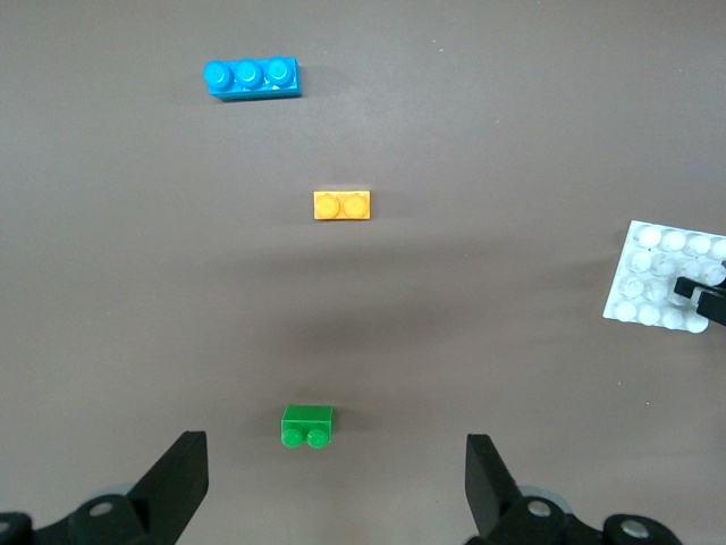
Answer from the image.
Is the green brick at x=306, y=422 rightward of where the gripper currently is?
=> Nope
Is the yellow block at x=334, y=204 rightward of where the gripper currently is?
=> Nope
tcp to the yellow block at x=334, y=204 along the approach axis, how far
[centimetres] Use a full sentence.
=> The fingertips would draw even with the yellow block at x=334, y=204 after a forward move of 33.2 cm.
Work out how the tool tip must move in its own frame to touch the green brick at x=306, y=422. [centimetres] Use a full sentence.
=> The gripper should go 6.6 cm left, 15.5 cm down and 37.8 cm forward.
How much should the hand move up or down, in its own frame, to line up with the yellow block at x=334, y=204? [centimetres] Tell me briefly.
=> Move the gripper 11.3 cm up.
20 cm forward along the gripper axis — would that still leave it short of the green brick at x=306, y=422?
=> Yep
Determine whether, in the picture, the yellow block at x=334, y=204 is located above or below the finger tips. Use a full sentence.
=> The yellow block at x=334, y=204 appears above the finger tips in the picture.
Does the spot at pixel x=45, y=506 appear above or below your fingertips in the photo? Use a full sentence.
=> In the photo, the spot at pixel x=45, y=506 is below the fingertips.
